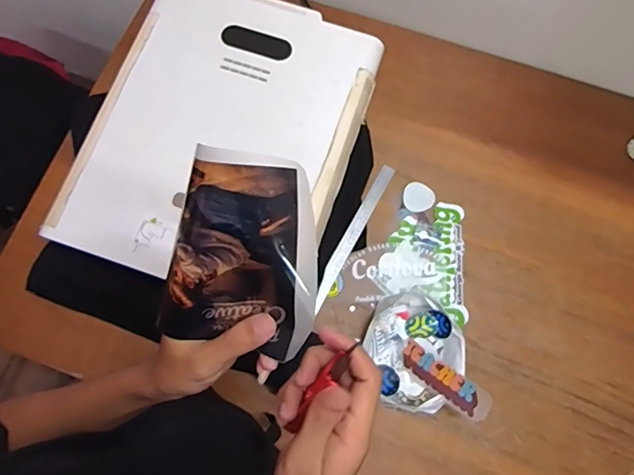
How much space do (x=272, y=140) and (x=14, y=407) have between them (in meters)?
0.484

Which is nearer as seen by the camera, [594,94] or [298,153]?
[298,153]

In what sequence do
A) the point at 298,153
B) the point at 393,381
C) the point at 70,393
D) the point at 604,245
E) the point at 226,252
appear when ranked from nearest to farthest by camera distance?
the point at 226,252 < the point at 70,393 < the point at 298,153 < the point at 393,381 < the point at 604,245

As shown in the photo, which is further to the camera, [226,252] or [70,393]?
[70,393]

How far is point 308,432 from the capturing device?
28.3 cm

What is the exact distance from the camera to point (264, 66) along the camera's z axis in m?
0.745

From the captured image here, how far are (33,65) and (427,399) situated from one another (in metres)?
1.323

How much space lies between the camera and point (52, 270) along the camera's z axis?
732 mm

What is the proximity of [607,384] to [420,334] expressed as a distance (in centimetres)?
33.8

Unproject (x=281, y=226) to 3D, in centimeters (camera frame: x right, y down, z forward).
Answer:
(-2.1, -0.7, 26.7)

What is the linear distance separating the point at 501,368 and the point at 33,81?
140.6cm

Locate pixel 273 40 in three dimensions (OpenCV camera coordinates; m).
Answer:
(-0.075, -0.336, 0.759)

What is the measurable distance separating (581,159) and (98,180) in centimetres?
91.3

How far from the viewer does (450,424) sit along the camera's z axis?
786mm

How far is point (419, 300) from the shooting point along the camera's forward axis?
31.99 inches

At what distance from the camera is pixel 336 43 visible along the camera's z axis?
76.9 cm

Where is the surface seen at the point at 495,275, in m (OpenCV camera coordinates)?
(0.334, 0.071, 0.872)

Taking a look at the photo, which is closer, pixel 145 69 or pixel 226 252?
pixel 226 252

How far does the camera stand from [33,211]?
31.60 inches

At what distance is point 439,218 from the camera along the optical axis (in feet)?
2.873

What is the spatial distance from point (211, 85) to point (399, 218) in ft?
1.383

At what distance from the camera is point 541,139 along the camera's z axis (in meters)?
0.951

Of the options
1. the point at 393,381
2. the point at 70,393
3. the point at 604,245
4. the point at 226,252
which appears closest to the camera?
the point at 226,252
